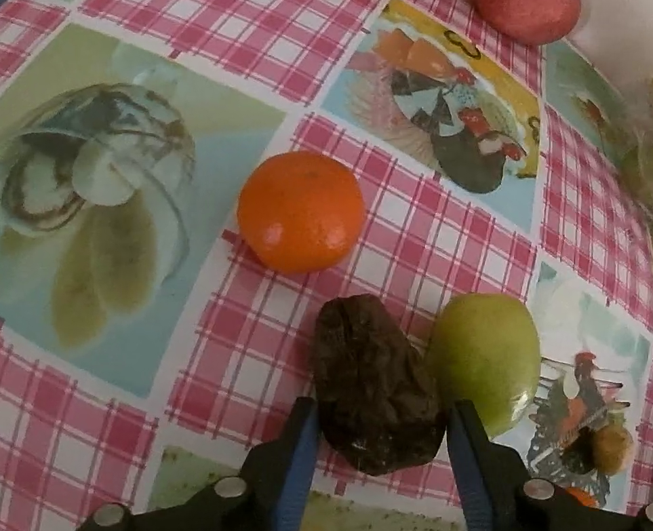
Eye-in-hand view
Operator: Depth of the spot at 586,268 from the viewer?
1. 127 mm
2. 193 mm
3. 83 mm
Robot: 2
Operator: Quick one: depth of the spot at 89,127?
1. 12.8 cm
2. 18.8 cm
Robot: 1
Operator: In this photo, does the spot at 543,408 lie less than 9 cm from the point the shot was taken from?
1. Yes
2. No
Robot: 2
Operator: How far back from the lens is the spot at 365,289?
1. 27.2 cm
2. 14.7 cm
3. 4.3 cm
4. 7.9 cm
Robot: 2
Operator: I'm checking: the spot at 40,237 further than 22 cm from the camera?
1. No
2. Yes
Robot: 1
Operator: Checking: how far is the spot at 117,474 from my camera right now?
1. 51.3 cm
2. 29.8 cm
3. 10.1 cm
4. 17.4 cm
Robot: 3
